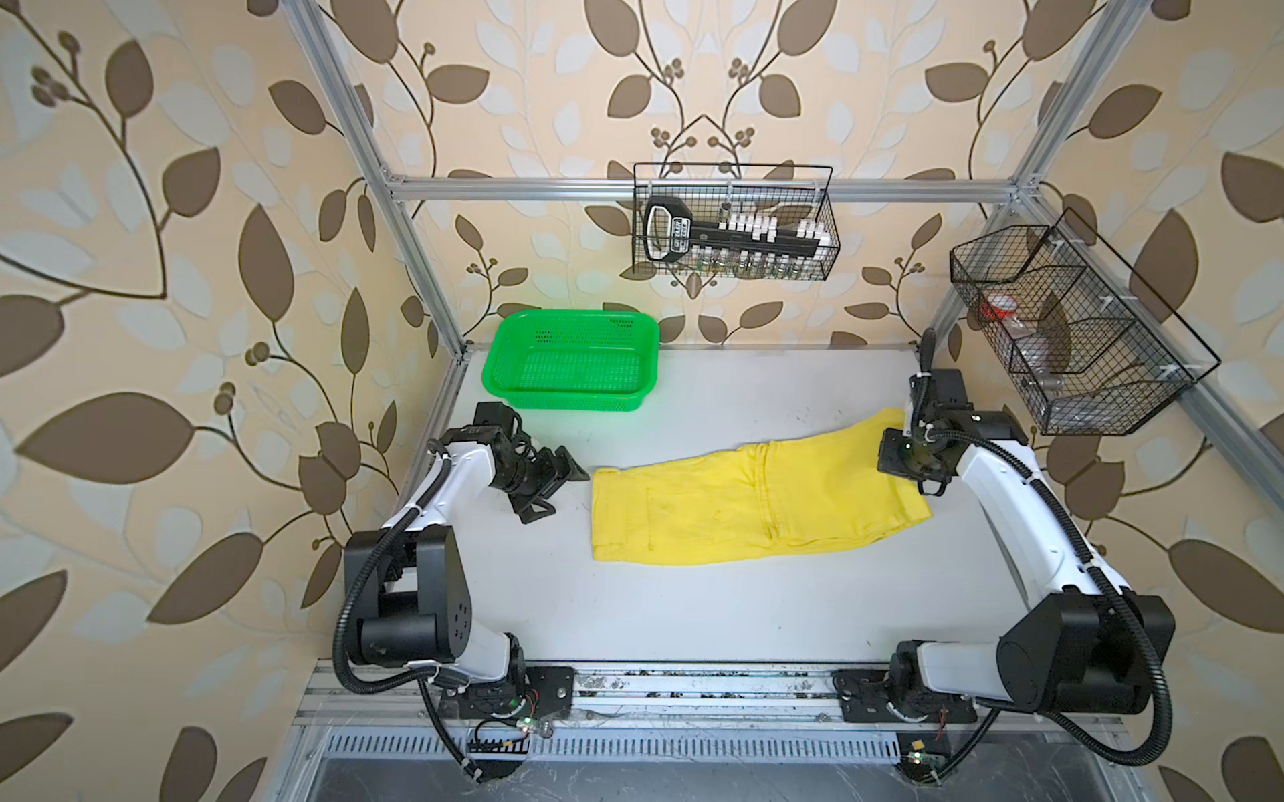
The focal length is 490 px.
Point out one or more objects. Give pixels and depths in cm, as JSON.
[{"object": "green plastic basket", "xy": [540, 359], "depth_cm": 120.5}]
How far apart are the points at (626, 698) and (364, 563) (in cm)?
51.3
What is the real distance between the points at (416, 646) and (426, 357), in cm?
85.7
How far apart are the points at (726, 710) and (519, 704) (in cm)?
31.1
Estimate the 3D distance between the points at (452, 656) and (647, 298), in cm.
85.3
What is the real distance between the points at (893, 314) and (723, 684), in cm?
90.4
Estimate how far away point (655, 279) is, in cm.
110.9
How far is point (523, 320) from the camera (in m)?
1.164
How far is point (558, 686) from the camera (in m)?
0.756
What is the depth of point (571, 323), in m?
1.181
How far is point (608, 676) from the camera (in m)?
0.779
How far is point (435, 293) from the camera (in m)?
1.123
